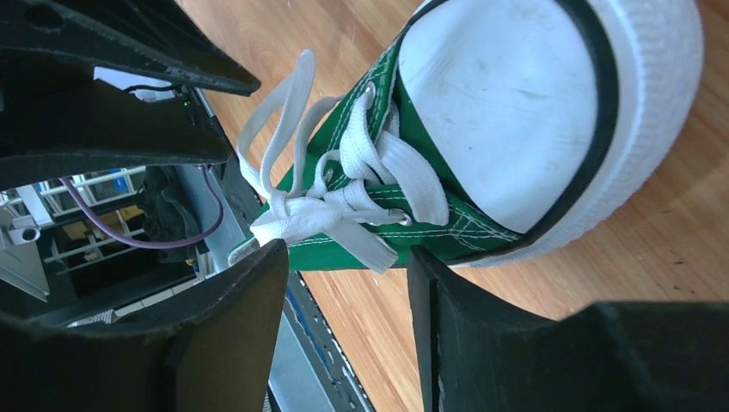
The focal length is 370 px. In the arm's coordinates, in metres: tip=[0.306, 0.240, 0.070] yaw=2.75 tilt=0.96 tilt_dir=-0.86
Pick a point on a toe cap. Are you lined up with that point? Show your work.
Toe cap: at (507, 111)
Spot straight below the gripper: (346, 248)
Offset right in the picture ≈ 0.053 m
Offset up in the picture ≈ 0.064 m
Picture right, in the arm's axes = (cos(yaw), sin(yaw)) = (cos(2.75), sin(2.75)) = (-0.924, 0.382)
Picture up, in the arm's axes = (-sin(yaw), cos(yaw)) = (-0.382, -0.924)
Move = offset right × picture right + offset up × picture up = 0.053 × (-0.924, 0.382) + 0.064 × (-0.382, -0.924) = (-0.073, -0.039) m
New position = tip + move = (0.306, 0.240) + (-0.073, -0.039) = (0.233, 0.201) m
Distance to move = √((-0.073)² + (-0.039)²) = 0.083 m
Lined up (within 0.02 m)? 0.083 ≥ 0.02, so no
